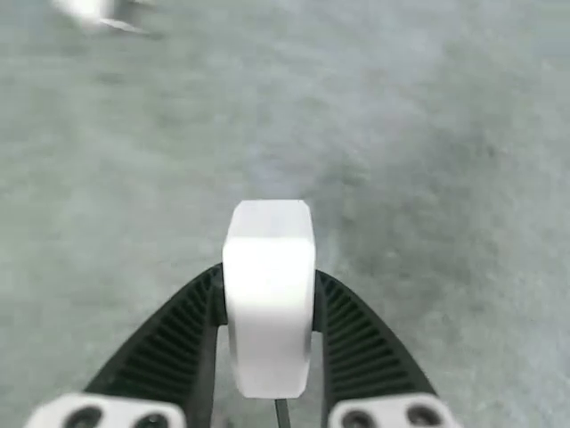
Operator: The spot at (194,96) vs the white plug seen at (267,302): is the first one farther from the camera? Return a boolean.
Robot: true
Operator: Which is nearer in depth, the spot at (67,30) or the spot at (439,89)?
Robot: spot at (67,30)
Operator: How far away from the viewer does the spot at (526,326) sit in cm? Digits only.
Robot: 27.7
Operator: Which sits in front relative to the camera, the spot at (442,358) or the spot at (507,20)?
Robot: spot at (507,20)
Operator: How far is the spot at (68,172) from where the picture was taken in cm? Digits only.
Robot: 18.6
